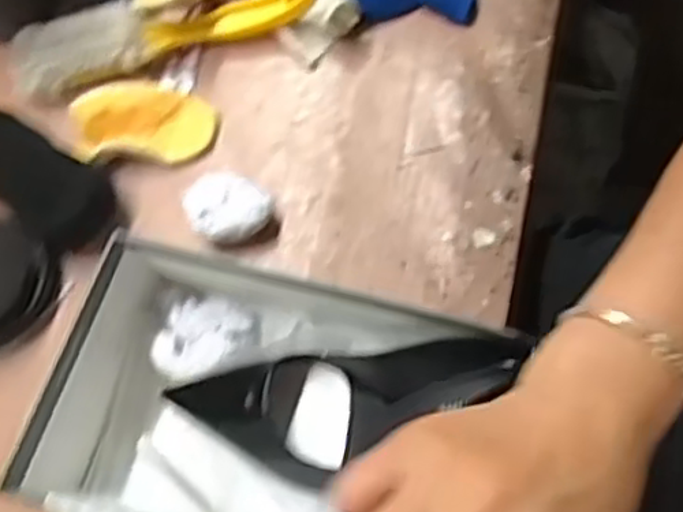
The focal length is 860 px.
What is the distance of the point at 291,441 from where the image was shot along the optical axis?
0.517 meters

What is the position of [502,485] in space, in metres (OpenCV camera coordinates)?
(0.052, 0.073, 0.272)

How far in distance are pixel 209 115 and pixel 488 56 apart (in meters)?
0.210

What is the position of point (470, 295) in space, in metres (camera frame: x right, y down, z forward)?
(0.089, 0.027, 0.578)

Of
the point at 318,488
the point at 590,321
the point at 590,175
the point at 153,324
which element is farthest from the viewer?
the point at 590,175

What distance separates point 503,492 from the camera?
271 millimetres

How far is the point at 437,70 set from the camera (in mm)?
636

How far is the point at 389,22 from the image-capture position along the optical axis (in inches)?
25.53

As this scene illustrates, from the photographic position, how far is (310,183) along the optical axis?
0.628m

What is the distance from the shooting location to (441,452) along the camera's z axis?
0.286 m

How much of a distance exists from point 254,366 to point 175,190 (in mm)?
161

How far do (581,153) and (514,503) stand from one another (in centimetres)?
72.7

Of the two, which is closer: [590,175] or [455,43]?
[455,43]

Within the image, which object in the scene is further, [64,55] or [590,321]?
[64,55]

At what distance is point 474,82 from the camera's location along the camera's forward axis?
0.617 m

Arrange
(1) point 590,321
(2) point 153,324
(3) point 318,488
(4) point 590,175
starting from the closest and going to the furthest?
(1) point 590,321, (3) point 318,488, (2) point 153,324, (4) point 590,175

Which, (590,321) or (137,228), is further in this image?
(137,228)

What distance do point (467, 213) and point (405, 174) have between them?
0.054m

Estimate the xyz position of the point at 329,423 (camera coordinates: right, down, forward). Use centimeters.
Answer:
(-0.4, 9.8, 51.8)

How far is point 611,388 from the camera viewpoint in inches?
12.13

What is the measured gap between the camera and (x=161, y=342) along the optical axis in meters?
0.565

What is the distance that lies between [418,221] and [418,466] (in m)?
0.324

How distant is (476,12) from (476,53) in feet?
0.121
